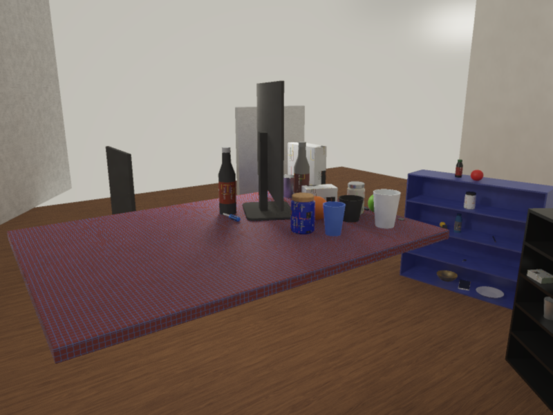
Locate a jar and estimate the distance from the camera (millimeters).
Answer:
[303, 213], 1290 millimeters

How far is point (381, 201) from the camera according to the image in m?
1.345

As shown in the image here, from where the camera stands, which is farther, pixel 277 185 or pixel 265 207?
pixel 265 207

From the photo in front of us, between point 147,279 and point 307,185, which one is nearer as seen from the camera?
point 147,279

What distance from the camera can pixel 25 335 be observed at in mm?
2469

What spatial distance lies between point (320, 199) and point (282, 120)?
0.344 metres

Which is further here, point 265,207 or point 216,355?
point 216,355

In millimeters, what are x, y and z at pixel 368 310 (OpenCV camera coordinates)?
(579, 644, 2752)

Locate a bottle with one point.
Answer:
(301, 169)

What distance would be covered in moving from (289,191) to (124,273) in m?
0.856

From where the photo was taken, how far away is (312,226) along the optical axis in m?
1.312

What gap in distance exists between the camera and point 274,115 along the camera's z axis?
1302 mm

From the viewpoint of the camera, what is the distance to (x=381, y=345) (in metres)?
2.372

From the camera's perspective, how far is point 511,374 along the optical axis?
6.989 feet

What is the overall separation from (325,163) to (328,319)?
1.236m

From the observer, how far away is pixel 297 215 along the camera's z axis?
1.296m

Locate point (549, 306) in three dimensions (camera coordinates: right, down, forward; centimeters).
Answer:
(122.6, 44.2, 196.8)

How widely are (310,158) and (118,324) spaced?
1093 millimetres

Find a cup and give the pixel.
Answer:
(386, 207)

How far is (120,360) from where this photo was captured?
224.2cm
